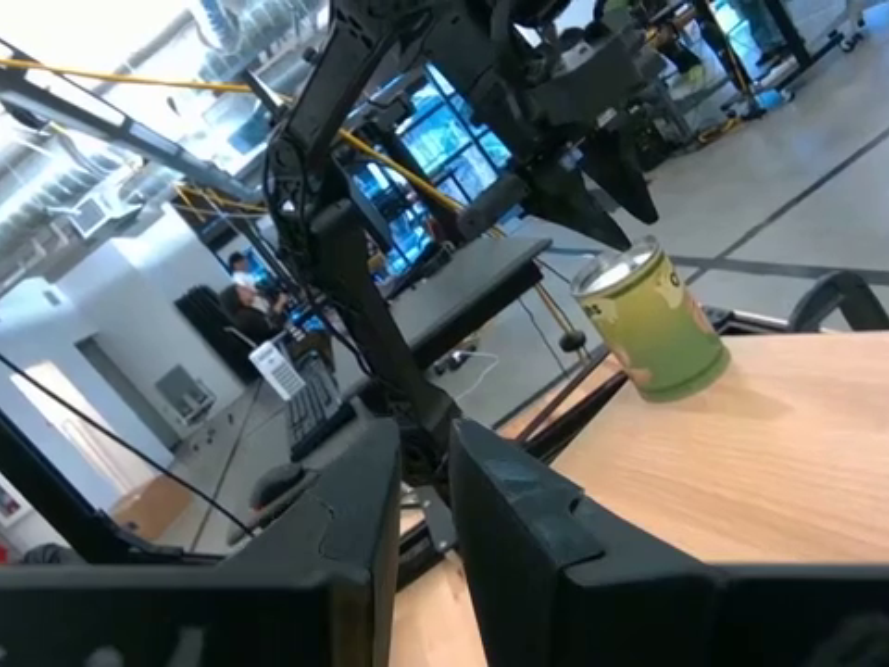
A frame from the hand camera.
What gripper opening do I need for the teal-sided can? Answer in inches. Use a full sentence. To grasp the teal-sided can, the gripper must open about 2.5 inches.
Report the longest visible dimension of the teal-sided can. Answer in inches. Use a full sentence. The length of the teal-sided can is about 4.5 inches.
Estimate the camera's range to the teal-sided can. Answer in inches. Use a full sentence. Along the camera's viewing axis, the teal-sided can is 15.9 inches out.
